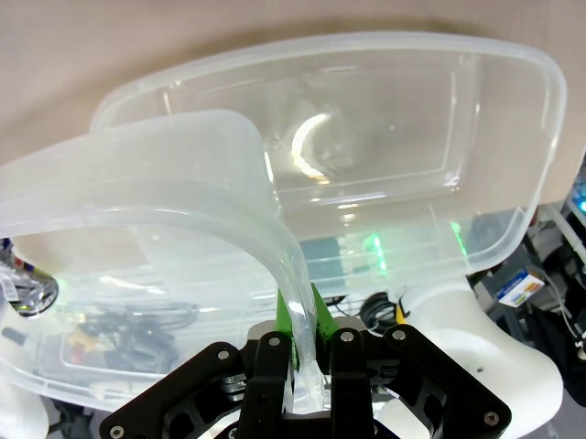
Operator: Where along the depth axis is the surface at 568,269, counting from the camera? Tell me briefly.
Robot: Maybe 1775 millimeters.
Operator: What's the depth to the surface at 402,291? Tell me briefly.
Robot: The camera is 460 millimeters from the surface at 402,291.
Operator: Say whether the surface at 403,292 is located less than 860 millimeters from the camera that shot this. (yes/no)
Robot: yes
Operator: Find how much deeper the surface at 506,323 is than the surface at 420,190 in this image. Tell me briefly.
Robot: 1610 millimeters.
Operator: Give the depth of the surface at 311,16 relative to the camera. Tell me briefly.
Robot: Roughly 220 millimeters.
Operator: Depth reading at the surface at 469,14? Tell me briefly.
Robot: Close to 213 millimeters.
